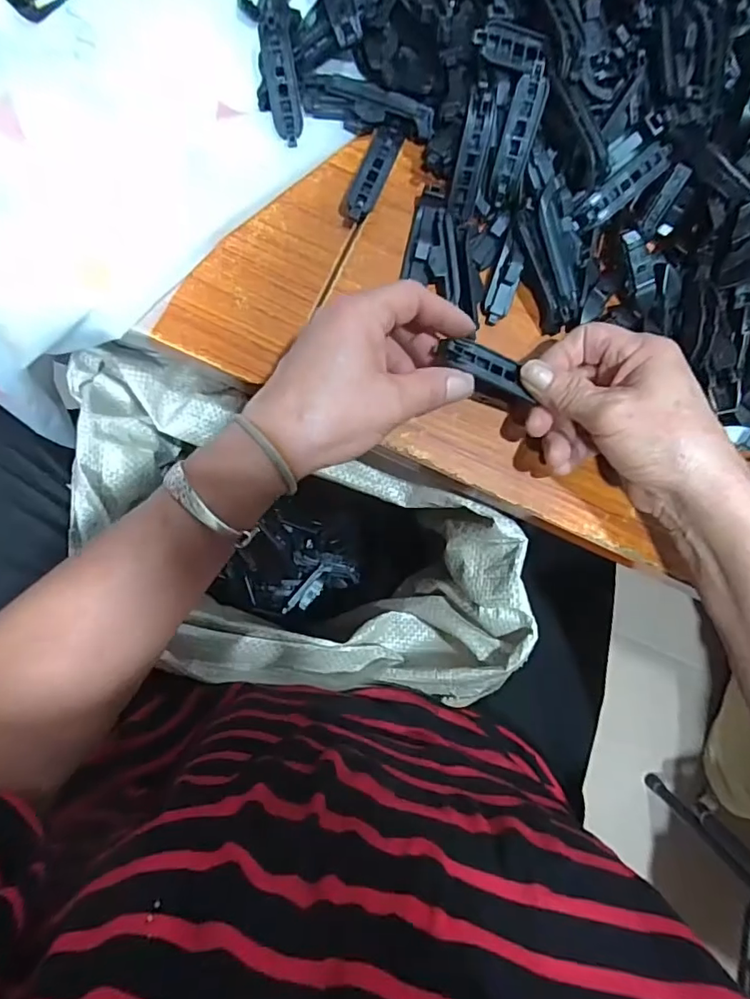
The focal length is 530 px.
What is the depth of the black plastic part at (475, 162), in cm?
32.7
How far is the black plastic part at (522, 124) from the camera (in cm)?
31.9
